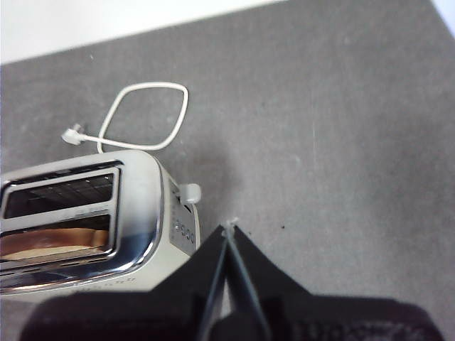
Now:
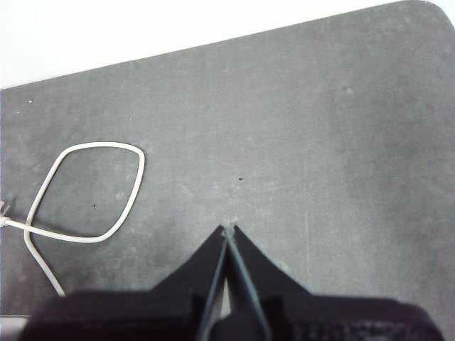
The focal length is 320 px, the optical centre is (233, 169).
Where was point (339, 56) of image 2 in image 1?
[338, 17]
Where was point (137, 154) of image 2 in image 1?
[182, 91]
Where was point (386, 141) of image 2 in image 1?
[373, 74]
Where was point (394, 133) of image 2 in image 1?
[379, 69]
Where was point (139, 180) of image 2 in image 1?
[185, 108]
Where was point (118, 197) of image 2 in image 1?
[168, 120]
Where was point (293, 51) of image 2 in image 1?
[302, 14]
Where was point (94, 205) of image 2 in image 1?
[151, 126]
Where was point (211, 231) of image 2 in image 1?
[241, 139]
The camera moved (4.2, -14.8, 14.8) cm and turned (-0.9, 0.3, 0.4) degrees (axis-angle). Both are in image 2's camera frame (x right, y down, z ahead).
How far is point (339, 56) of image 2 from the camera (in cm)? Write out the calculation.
Same point in image 1: (338, 17)
Lens distortion: small
With the camera's turn undone = (338, 17) rotated by (0.9, -0.3, -0.4) degrees = (336, 10)
Parallax in y = 10 − 56 = -46 px
Pixels from centre = 10 − 169 = -159 px
Depth = (focal length × move down − pixels from centre × move ahead) ÷ parallax = (320 × (-14.8) − (-159) × 14.8) ÷ (-46) = (-4736 − (-2353.2)) ÷ (-46) = -2382.8 ÷ (-46) = 51.8 cm
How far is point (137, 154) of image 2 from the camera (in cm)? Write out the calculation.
Same point in image 1: (182, 91)
Lens distortion: small
With the camera's turn undone = (182, 91) rotated by (0.9, -0.3, -0.4) degrees = (180, 86)
Parallax in y = 86 − 154 = -68 px
Pixels from centre = 86 − 169 = -83 px
Depth = (focal length × move down − pixels from centre × move ahead) ÷ parallax = (320 × (-14.8) − (-83) × 14.8) ÷ (-68) = (-4736 − (-1228.4)) ÷ (-68) = -3507.6 ÷ (-68) = 51.6 cm
